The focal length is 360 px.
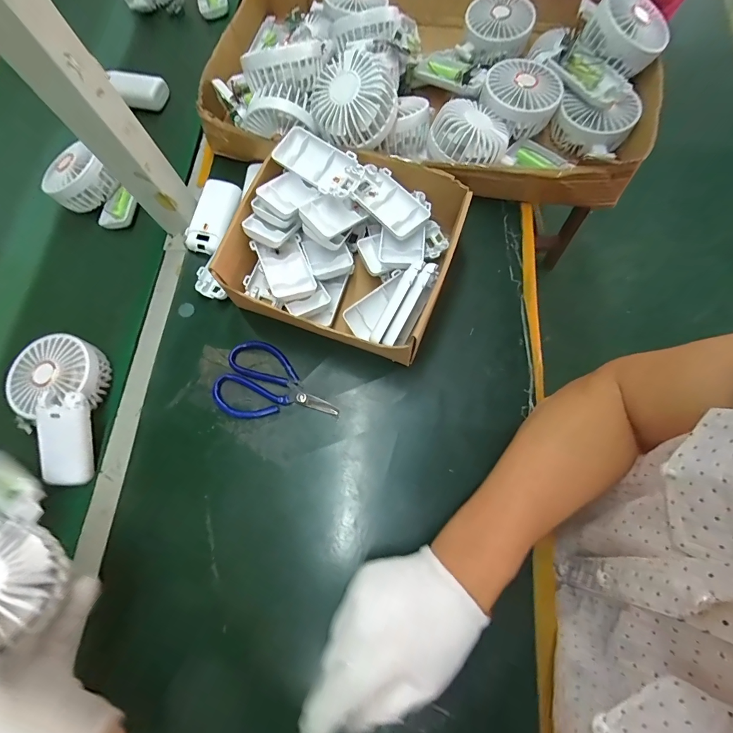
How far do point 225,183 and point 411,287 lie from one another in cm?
26.7

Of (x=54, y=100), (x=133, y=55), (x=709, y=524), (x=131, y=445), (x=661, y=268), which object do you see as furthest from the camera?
(x=661, y=268)

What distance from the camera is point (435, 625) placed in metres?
0.241

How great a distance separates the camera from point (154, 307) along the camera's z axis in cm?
41.7

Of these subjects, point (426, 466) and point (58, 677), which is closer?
point (58, 677)

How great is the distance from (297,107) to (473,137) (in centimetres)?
18.9

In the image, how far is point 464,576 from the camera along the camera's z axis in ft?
0.893

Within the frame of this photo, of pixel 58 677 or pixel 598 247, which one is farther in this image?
pixel 598 247

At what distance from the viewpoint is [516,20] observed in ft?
1.519

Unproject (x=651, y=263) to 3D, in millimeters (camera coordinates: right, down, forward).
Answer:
(852, -307, 1089)

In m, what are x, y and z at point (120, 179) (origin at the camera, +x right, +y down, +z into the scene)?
(-0.244, -0.185, 0.362)

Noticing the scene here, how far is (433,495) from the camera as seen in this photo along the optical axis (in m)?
0.346

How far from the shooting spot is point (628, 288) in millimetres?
1100

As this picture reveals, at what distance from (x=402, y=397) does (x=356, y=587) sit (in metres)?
0.170

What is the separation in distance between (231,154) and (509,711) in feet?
2.177

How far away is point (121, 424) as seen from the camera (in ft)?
1.246

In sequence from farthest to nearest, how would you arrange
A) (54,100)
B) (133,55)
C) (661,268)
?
1. (661,268)
2. (133,55)
3. (54,100)

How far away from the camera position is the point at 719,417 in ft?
0.748

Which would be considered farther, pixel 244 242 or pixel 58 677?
pixel 244 242

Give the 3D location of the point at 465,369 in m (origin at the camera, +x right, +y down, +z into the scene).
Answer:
(0.103, 0.003, 0.379)

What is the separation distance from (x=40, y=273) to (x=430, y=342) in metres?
0.514

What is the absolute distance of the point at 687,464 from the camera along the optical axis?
9.14 inches

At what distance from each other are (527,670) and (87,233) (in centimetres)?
70.4
